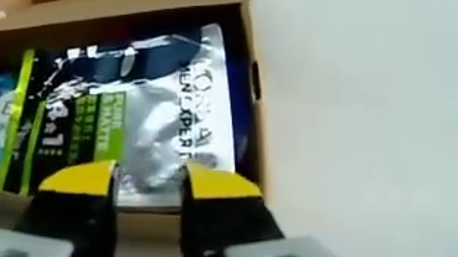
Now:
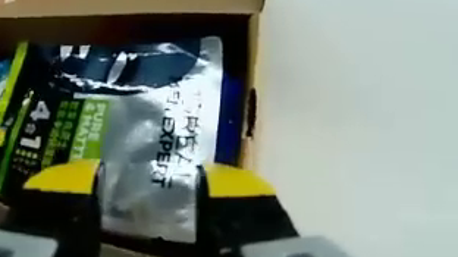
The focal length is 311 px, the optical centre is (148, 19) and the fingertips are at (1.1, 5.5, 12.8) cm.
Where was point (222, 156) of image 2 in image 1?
[239, 124]
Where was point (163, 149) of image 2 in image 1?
[184, 125]
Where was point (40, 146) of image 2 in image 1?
[63, 142]
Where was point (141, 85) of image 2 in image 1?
[154, 74]
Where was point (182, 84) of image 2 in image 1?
[191, 67]
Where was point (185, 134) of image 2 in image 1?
[202, 110]
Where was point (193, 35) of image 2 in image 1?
[191, 27]
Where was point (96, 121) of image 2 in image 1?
[116, 110]
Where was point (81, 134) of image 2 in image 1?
[104, 124]
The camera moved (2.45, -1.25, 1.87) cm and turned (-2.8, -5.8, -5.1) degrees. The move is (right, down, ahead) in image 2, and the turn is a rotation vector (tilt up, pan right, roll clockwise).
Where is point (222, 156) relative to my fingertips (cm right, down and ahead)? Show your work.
Same point in image 1: (239, 124)
Lens distortion: significant, but it mostly cancels in the depth
Without the rotation = (239, 124) rotated by (2.8, 5.8, 5.1) degrees = (263, 120)
Parallax in x = 263 − 222 = 41 px
Pixels from centre = 263 − 148 = 115 px
Depth = (focal length × move right − pixels from centre × move ahead) ÷ parallax = (311 × 2.45 − 115 × 1.87) ÷ 41 = (761.95 − 215.05) ÷ 41 = 546.9 ÷ 41 = 13.3 cm
Right of the camera ≈ 3.5 cm
Down from the camera ≈ 6.4 cm
Offset = (right, down, depth) − fingertips = (3.5, 6.4, 13.3) − (1.1, 5.5, 12.8) = (2.4, 0.9, 0.5) cm
Between the fingers? maybe
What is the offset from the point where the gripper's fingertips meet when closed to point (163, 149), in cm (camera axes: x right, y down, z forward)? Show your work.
Same point in image 1: (184, 125)
Lens distortion: small
Without the rotation = (184, 125) rotated by (2.8, 5.8, 5.1) degrees = (207, 114)
Parallax in x = 207 − 163 = 44 px
Pixels from centre = 207 − 148 = 59 px
Depth = (focal length × move right − pixels from centre × move ahead) ÷ parallax = (311 × 2.45 − 59 × 1.87) ÷ 44 = (761.95 − 110.33) ÷ 44 = 651.62 ÷ 44 = 14.8 cm
Right of the camera ≈ 0.8 cm
Down from the camera ≈ 6.6 cm
Offset = (right, down, depth) − fingertips = (0.8, 6.6, 14.8) − (1.1, 5.5, 12.8) = (-0.3, 1.1, 2.0) cm
Between the fingers? no
